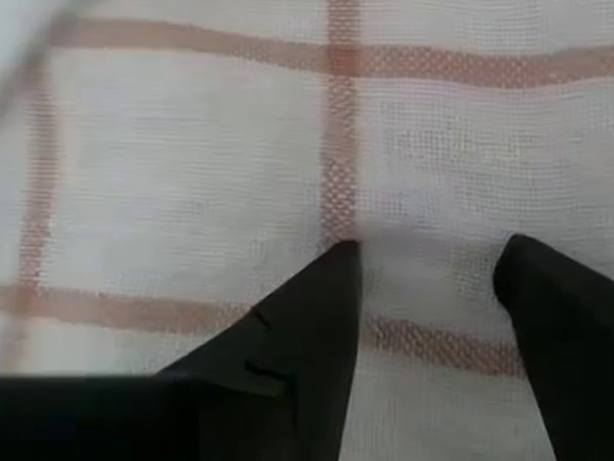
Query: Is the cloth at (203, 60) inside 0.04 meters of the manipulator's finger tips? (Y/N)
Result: N
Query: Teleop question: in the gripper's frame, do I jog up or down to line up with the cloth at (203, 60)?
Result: up
